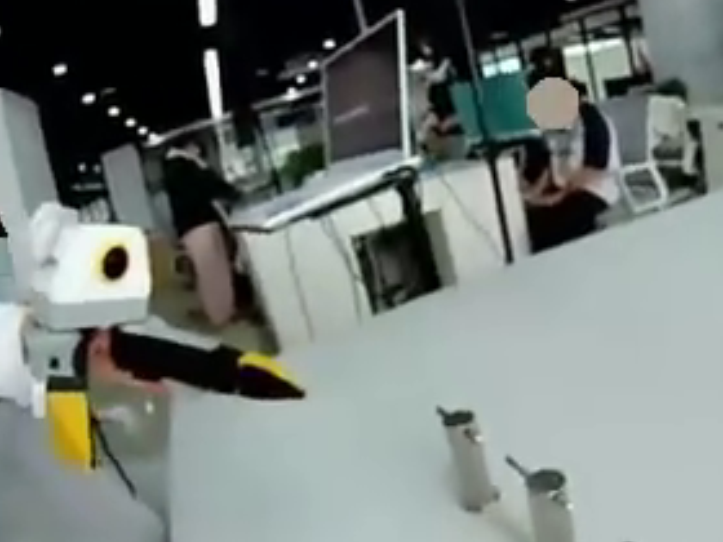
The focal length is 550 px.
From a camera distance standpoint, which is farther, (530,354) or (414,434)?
(530,354)

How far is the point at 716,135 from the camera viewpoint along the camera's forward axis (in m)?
2.810

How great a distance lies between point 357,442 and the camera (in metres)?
0.439

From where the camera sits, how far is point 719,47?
4.193 m

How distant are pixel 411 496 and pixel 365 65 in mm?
773

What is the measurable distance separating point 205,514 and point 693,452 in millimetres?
364

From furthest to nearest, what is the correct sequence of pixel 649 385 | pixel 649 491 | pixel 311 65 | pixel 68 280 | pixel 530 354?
1. pixel 311 65
2. pixel 530 354
3. pixel 649 385
4. pixel 68 280
5. pixel 649 491

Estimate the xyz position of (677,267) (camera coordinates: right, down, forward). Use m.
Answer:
(0.388, -0.014, 0.603)

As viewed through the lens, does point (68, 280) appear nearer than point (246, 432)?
Yes

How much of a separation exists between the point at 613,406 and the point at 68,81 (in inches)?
216.99

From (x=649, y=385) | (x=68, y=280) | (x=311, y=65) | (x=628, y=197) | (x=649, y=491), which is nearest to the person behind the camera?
(x=649, y=491)

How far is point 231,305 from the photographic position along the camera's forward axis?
3575 millimetres

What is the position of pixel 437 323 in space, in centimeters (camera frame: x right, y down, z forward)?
(9.0, 6.2, 64.5)

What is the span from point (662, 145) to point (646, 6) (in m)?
2.871

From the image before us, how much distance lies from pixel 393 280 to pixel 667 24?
4.268m

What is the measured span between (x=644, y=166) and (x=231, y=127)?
3.675 metres

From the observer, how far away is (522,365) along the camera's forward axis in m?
0.482

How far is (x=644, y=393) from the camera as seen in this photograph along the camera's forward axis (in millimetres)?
373

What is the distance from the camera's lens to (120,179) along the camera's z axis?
191.86 inches

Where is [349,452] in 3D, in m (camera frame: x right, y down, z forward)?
(-0.012, 0.145, 0.425)

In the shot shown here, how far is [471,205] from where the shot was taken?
7.335 ft

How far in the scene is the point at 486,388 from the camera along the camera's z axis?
461mm

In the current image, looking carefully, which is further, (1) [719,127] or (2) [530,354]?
(1) [719,127]
